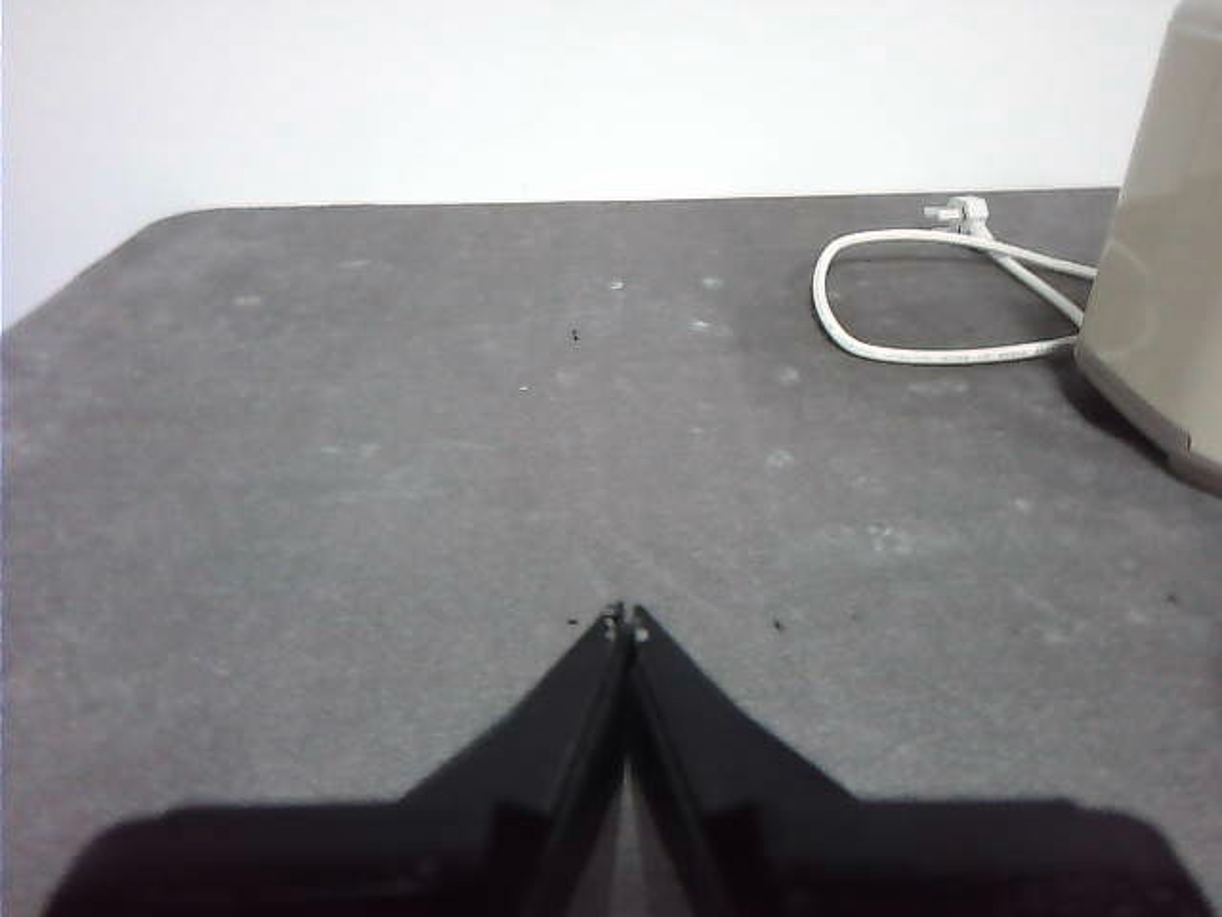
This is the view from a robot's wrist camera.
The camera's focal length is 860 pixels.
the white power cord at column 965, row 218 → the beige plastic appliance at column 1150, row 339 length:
28.1 centimetres.
